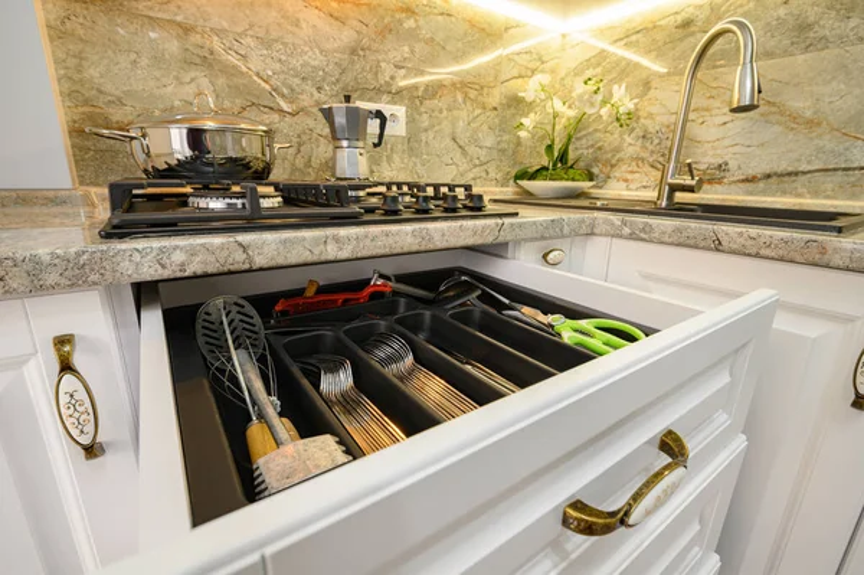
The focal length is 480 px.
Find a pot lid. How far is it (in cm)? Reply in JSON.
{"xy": [203, 120], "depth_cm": 71.9}
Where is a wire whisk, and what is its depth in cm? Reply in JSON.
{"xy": [244, 339], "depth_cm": 56.6}
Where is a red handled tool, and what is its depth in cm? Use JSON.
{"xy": [329, 300], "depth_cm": 71.7}
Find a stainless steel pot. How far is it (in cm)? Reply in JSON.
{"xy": [199, 146], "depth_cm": 72.0}
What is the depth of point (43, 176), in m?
0.84
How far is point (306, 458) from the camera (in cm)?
35.0
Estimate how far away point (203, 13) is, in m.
0.95
